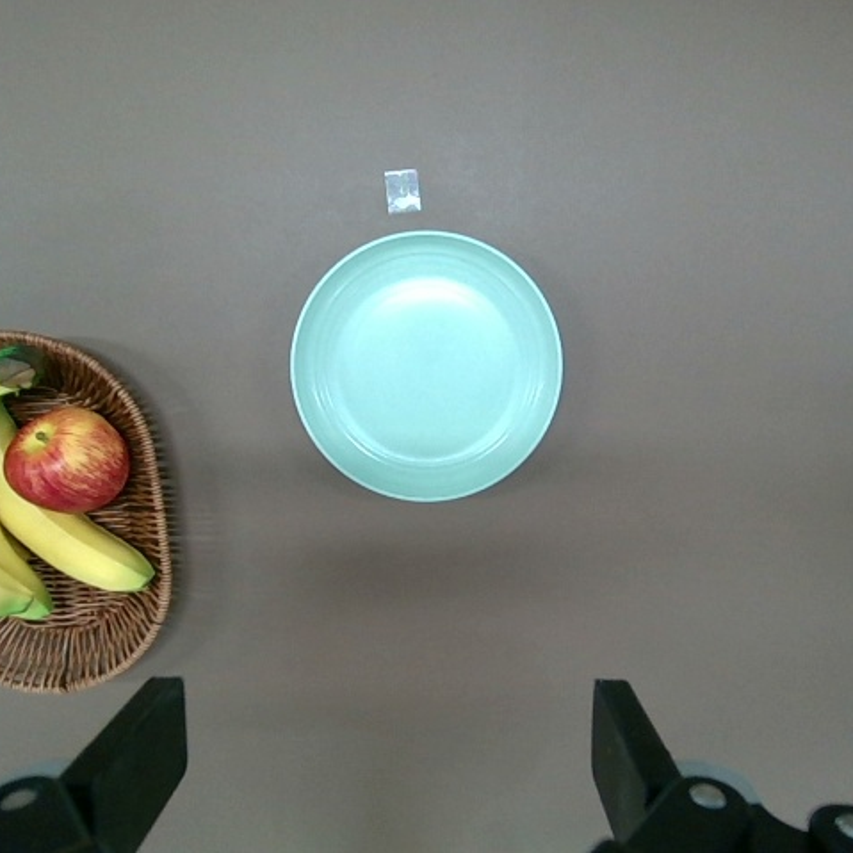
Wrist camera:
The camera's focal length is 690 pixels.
Does the robot need to move its hand up or down, as its camera sees things, to point at the small pale tag at [401, 191]? Format: JSON
Answer: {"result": "up"}
Is the gripper going to be short of the small pale tag at [401, 191] even after moving 30 cm in the direction it points? Format: JSON
Answer: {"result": true}
